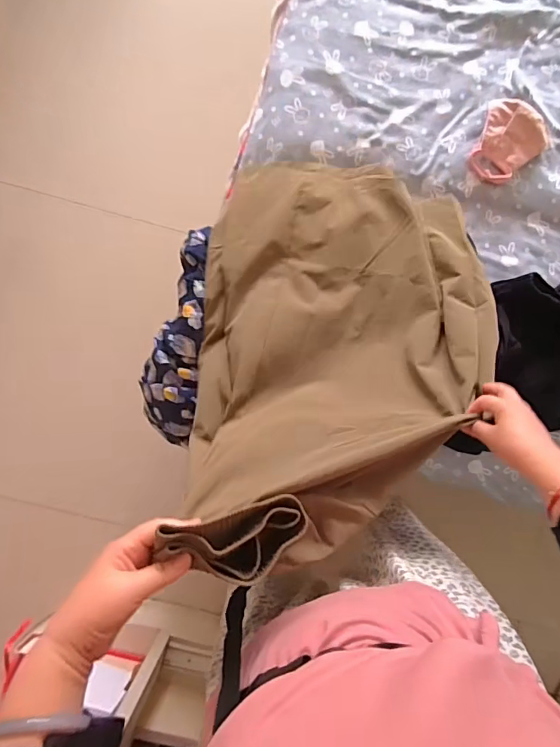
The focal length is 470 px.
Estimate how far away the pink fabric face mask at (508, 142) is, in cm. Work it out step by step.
Endpoints: (505, 98), (505, 183)
Actual size ≈ 14.7 cm
Apparent size = 183 - 98 = 85 px
Distance from the camera = focal length × actual size / apparent size = 470 × 14.7 / 85 = 81.3 cm
